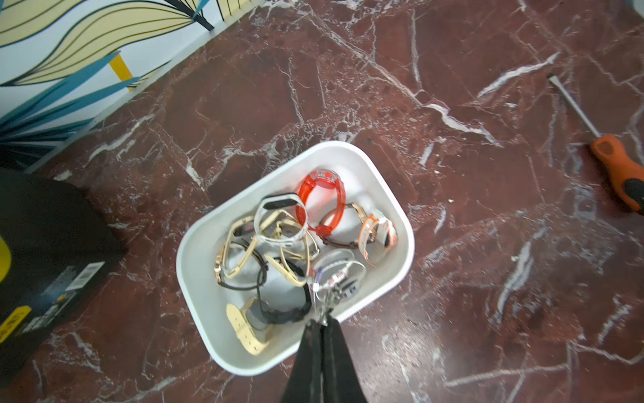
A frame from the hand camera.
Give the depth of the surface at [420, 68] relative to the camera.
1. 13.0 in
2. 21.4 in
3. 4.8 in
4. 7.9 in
1. 13.0 in

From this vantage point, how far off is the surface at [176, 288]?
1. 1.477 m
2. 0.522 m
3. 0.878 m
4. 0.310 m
4. 0.310 m

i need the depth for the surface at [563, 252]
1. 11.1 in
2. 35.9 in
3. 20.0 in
1. 11.1 in

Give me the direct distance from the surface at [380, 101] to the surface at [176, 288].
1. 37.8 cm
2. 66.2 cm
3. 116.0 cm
1. 37.8 cm

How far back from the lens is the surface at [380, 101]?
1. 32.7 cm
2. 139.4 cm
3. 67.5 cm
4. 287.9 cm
1. 32.7 cm

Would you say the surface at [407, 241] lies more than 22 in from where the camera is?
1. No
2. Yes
1. No

